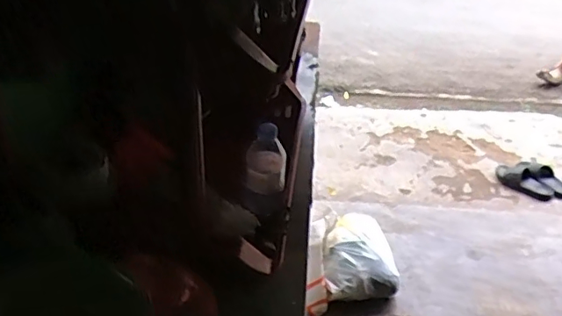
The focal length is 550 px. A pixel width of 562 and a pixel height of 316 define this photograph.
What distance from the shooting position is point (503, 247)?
2024 millimetres

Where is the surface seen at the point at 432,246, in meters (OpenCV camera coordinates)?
(0.559, 0.326, 2.031)

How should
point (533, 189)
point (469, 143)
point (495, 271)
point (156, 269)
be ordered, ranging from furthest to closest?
1. point (469, 143)
2. point (533, 189)
3. point (495, 271)
4. point (156, 269)

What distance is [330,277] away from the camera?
170.4cm

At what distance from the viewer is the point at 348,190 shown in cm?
239.8

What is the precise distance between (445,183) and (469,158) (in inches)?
10.55

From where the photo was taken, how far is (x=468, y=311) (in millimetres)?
1745

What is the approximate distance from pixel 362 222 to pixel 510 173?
847 millimetres

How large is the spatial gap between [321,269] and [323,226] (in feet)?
0.435

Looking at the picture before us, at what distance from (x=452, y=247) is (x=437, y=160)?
24.34 inches

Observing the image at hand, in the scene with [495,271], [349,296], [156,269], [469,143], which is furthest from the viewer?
[469,143]

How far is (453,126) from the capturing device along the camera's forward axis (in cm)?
285.7

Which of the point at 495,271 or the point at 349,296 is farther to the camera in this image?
the point at 495,271

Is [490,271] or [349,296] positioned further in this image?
[490,271]

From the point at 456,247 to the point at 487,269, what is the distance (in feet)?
0.480

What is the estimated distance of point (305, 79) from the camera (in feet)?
4.038

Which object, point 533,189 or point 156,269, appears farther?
point 533,189

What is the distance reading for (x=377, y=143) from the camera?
104.45 inches

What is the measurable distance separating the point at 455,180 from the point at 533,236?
446 mm

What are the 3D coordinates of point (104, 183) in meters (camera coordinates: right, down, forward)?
(-0.231, 0.034, 0.710)

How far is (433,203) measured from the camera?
2267 mm

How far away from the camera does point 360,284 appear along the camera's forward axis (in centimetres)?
172.6

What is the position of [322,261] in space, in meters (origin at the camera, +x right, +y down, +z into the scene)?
(0.133, 0.330, 1.749)
